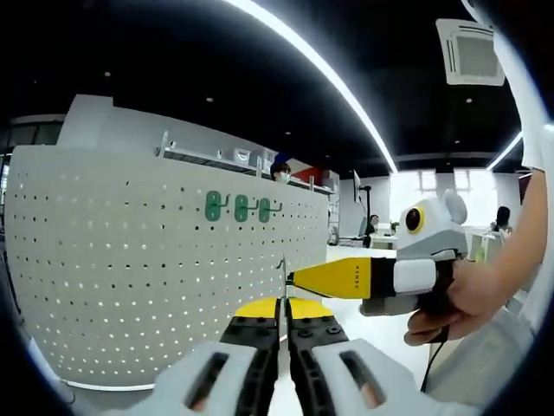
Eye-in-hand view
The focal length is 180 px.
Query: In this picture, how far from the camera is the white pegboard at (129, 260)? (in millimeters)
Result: 165 millimeters
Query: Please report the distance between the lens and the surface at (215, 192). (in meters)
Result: 0.262 meters
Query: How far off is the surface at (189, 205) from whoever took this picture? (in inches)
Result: 9.1 inches
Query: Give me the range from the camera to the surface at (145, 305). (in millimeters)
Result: 174 millimeters
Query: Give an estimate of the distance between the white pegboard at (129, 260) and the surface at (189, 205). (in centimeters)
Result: 11.4 centimeters
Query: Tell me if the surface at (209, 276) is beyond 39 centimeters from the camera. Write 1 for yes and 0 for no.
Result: 0
